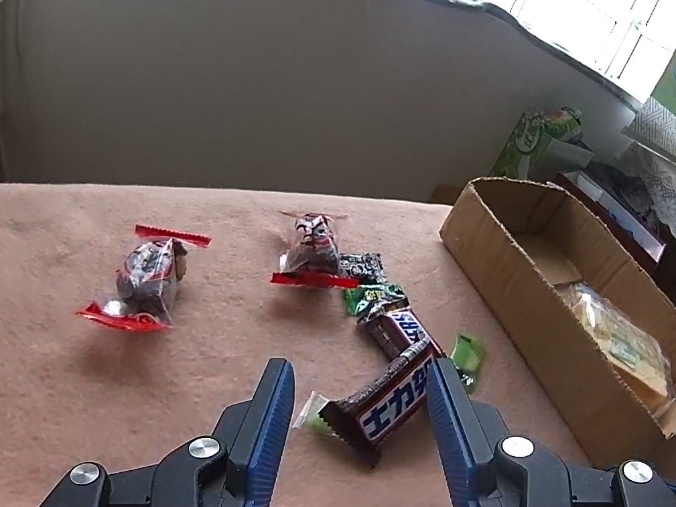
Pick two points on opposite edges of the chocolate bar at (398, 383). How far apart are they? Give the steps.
Actual span ≈ 7.1 cm
Endpoints: (344, 441), (434, 345)
Span in the image = √((434 − 344)² + (441 − 345)²) = 132 px
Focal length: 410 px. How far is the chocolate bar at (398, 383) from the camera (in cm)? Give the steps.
Depth = focal length × actual span ÷ span in the image = 410 × 7.1 ÷ 132 = 22.1 cm
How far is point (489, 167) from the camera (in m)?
1.013
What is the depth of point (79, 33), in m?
0.473
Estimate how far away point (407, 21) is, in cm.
66.3
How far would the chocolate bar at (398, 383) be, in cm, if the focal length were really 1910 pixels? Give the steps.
Depth = focal length × actual span ÷ span in the image = 1910 × 7.1 ÷ 132 = 102.7 cm
